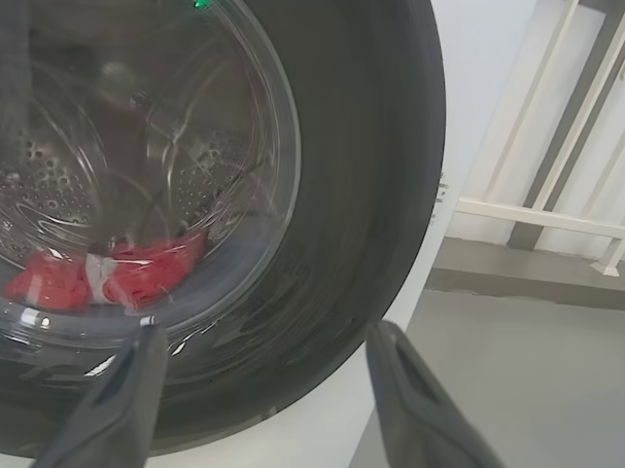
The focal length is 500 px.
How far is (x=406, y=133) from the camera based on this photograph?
34.4cm

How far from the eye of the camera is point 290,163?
1.277ft

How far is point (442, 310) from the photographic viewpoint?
1.39 meters

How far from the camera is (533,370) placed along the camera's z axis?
3.939 ft

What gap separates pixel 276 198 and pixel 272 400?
0.553ft

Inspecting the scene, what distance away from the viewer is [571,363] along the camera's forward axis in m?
1.27

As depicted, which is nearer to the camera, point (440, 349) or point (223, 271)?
point (223, 271)

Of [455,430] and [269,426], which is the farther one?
[269,426]

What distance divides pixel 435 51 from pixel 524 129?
136.0 centimetres

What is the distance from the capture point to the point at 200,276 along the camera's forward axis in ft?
1.46

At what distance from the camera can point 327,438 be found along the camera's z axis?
1.714ft

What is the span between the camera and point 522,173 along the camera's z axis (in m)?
1.69

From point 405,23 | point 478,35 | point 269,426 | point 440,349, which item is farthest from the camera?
point 440,349

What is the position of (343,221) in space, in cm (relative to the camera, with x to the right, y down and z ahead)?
(2.2, -0.8, 37.0)

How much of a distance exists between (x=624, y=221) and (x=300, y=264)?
1713mm

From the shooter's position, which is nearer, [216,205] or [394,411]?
[394,411]

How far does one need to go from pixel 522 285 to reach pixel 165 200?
1.39 metres

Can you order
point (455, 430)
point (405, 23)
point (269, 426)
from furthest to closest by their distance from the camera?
point (269, 426) > point (405, 23) > point (455, 430)

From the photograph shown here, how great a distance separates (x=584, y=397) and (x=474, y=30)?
1.04m

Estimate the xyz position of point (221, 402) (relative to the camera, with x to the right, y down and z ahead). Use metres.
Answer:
(-0.075, 0.142, 0.402)

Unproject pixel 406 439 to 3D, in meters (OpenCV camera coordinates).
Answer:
(0.015, 0.033, 0.079)

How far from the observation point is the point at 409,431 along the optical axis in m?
0.08

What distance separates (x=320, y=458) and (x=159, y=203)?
0.33m
